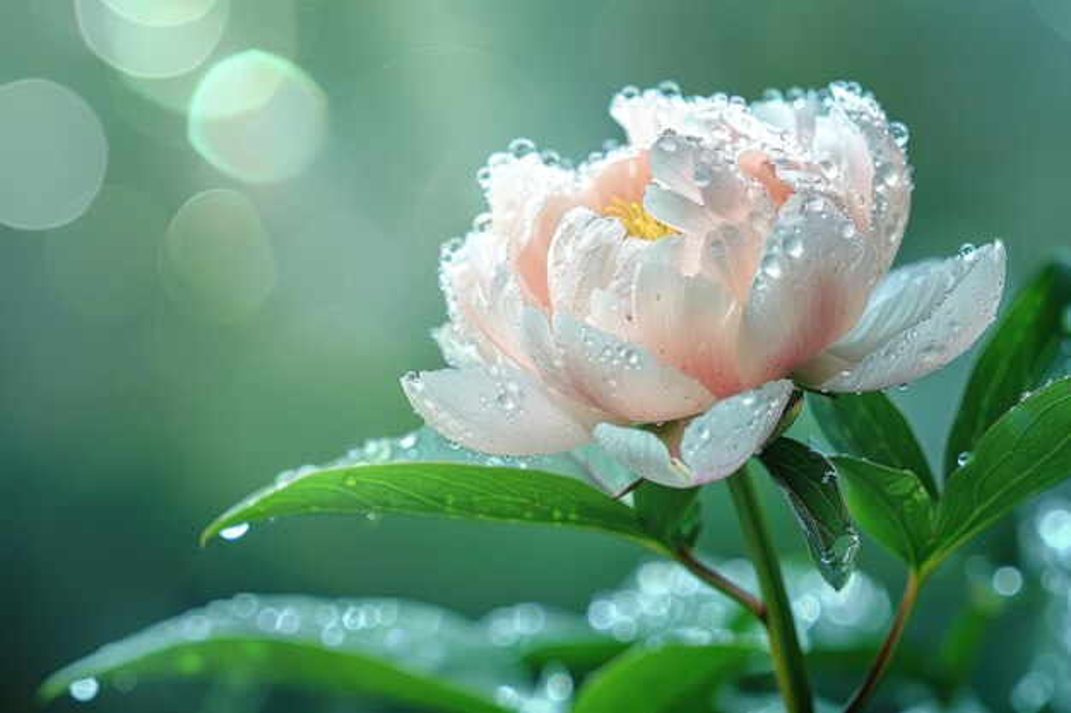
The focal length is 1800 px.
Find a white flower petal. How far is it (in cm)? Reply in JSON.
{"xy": [498, 411], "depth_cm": 33.9}
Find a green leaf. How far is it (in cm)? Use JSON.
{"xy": [435, 493], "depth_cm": 35.8}
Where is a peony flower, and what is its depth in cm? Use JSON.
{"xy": [695, 282], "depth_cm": 32.7}
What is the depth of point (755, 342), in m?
0.328
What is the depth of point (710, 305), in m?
0.328
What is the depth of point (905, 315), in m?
0.349
